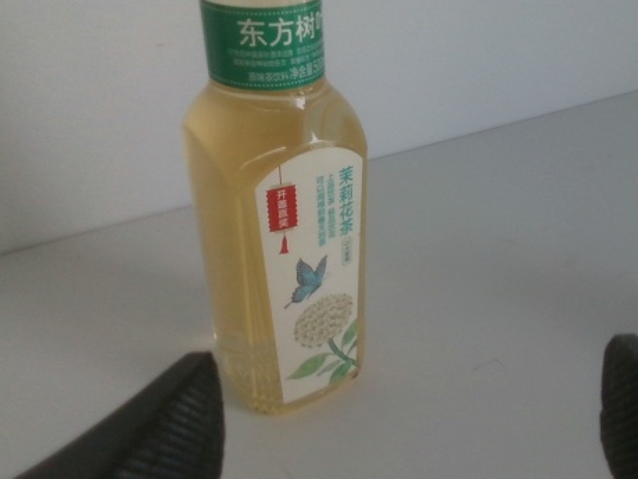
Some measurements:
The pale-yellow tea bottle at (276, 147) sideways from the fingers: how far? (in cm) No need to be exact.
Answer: About 4cm left.
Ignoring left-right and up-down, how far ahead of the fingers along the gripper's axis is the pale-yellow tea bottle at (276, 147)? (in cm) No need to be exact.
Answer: About 10cm.
